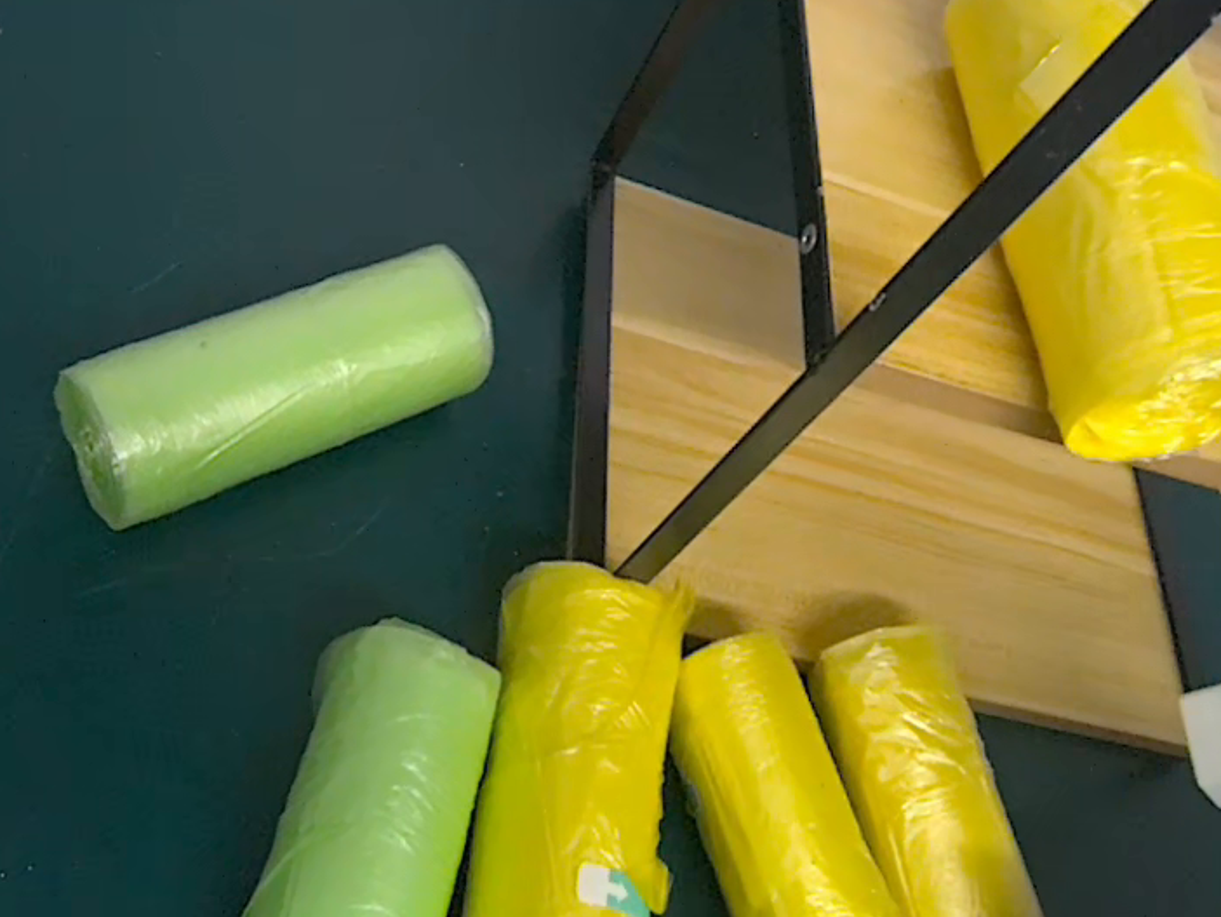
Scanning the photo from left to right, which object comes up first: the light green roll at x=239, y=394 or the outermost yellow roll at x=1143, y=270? The light green roll.
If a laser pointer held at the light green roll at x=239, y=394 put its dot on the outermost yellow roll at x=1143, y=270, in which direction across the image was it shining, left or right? Right.
